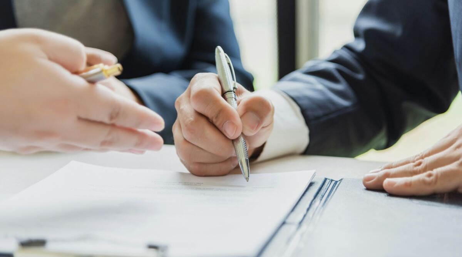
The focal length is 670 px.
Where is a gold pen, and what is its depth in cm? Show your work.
Position in the image: (101, 72)
Edge pixels: (79, 75), (122, 68)
Size in pixels = sqrt((122 - 79)**2 + (75 - 68)**2) = 44 px
Actual size ~ 3.5 cm
Distance from the camera = focal length * actual size / size in pixels = 670 * 3.5 / 44 = 53.3 cm
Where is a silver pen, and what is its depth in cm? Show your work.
Position in the image: (232, 102)
Edge pixels: (218, 46), (248, 180)
Size in pixels = sqrt((248 - 218)**2 + (180 - 46)**2) = 137 px
Actual size ~ 13.6 cm
Distance from the camera = focal length * actual size / size in pixels = 670 * 13.6 / 137 = 66.5 cm
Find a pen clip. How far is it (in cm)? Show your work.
Position in the image: (231, 71)
Edge pixels: (225, 52), (236, 89)
Size in pixels = sqrt((236 - 225)**2 + (89 - 52)**2) = 39 px
Actual size ~ 4.0 cm
Distance from the camera = focal length * actual size / size in pixels = 670 * 4.0 / 39 = 68.7 cm
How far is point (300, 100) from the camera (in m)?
0.764
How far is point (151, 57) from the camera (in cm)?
96.5
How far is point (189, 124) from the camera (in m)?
0.648
